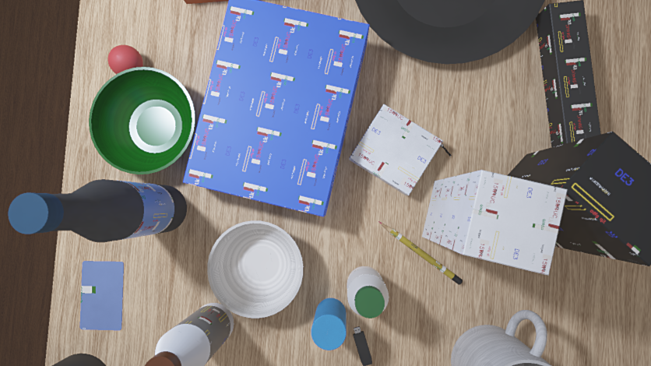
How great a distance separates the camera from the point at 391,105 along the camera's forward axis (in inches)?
20.86

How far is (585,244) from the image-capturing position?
0.41 metres

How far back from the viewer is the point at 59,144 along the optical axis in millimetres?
1508

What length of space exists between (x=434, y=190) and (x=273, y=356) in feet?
0.93

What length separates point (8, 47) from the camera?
153.3 cm

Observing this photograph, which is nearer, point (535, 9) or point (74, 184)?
point (535, 9)

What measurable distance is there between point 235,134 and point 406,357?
1.105 ft

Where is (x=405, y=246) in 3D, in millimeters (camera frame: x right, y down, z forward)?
(98, 78, 521)

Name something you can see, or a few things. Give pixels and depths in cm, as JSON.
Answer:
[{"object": "pen", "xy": [423, 254], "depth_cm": 51.2}, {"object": "box", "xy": [606, 198], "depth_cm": 34.9}, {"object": "bottle", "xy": [101, 210], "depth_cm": 36.6}]

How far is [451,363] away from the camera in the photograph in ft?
1.68

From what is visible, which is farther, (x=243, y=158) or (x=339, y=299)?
(x=339, y=299)

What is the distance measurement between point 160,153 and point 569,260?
521 millimetres

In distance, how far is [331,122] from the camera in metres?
0.47

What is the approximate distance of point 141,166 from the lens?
51.6 centimetres

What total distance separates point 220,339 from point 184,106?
0.28 meters

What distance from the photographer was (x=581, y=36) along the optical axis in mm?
487

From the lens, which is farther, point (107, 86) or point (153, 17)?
point (153, 17)

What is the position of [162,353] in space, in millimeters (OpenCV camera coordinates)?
(-146, 153, 379)
